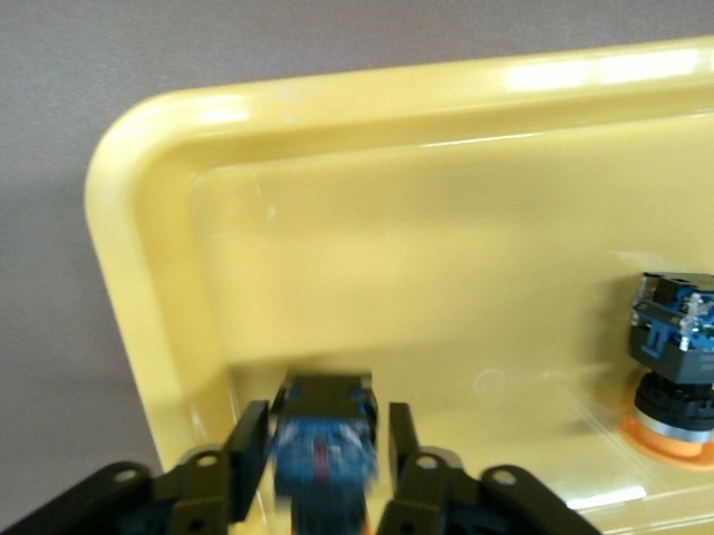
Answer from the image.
* **camera-to-point (x=174, y=101) distance (millimeters):** 125
* **distance point (x=451, y=482) to the yellow button at (x=324, y=446) (millimeters):** 46
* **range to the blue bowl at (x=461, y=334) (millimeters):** Not visible
